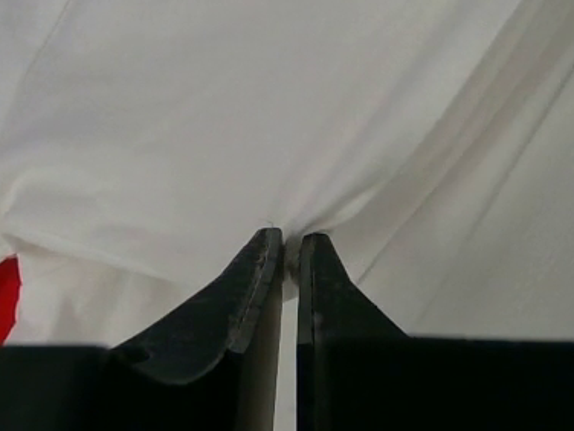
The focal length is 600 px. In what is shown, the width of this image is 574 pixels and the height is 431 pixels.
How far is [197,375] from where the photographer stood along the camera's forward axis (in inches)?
2.58

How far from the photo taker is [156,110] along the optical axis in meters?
0.22

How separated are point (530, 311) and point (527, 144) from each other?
58 millimetres

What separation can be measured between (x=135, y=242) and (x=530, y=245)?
139 millimetres

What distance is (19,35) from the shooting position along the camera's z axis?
231 mm

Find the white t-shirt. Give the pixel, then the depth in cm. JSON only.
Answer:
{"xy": [286, 0], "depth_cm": 21.4}

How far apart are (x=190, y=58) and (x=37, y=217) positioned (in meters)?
0.08

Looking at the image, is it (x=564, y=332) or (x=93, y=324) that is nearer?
(x=564, y=332)

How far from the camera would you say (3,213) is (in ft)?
0.72

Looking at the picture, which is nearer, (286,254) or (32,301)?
(286,254)

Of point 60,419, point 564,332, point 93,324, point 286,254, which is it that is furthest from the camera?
point 93,324

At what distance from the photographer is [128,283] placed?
22.3 centimetres

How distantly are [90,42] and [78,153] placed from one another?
1.68 inches

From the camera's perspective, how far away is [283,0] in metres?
0.21

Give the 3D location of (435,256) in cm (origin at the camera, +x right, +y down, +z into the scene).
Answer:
(5.2, 1.4, 20.9)

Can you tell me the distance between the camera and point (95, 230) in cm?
21.6

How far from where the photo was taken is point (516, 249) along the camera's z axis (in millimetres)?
206

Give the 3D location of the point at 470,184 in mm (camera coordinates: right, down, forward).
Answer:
(65, -11, 207)
